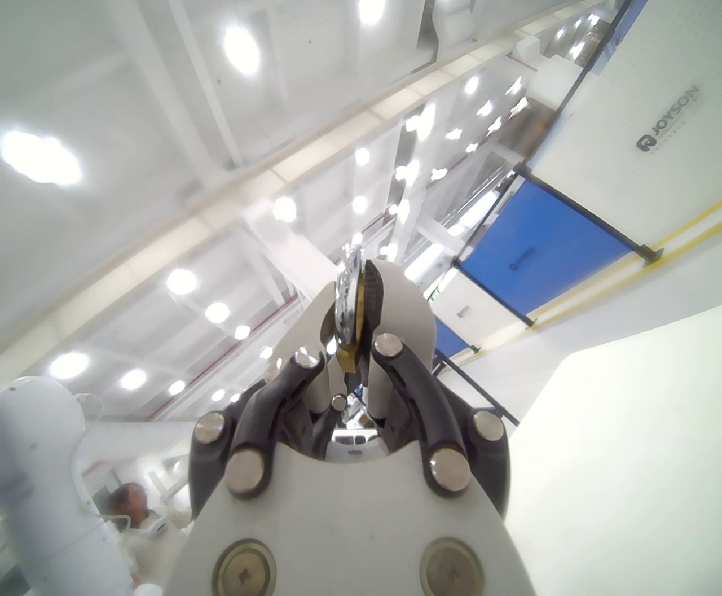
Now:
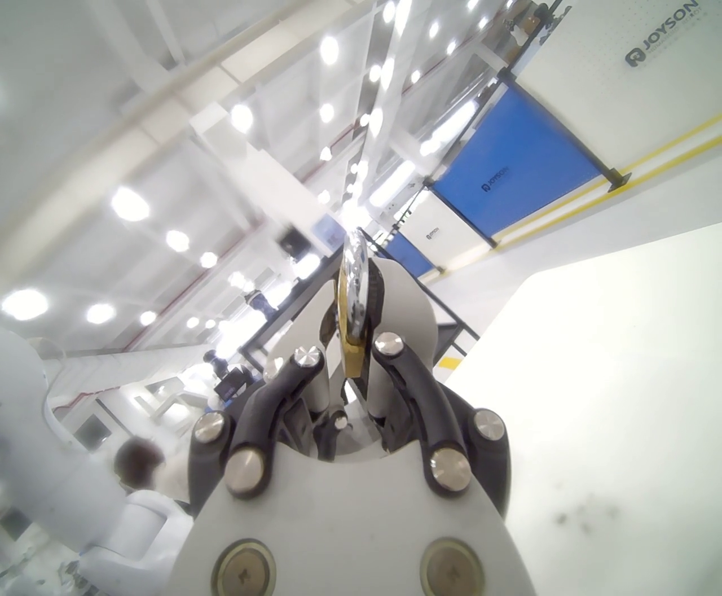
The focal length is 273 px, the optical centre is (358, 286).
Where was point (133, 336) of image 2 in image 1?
[160, 405]
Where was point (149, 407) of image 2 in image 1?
[161, 485]
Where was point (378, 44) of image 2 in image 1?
[404, 150]
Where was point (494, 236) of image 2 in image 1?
[529, 314]
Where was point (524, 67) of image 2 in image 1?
[539, 160]
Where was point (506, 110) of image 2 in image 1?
[526, 197]
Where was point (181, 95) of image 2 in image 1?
[237, 192]
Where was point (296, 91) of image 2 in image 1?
[334, 188]
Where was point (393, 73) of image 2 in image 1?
[419, 171]
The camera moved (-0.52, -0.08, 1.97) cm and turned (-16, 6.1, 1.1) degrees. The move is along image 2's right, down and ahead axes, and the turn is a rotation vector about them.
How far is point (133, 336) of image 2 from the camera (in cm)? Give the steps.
In image 1: (160, 405)
Lens distortion: too large to triangulate
Estimated depth ≈ 546.3 cm
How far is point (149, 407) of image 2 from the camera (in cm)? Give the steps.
In image 1: (161, 485)
Lens distortion: too large to triangulate
Estimated depth ≈ 562.3 cm
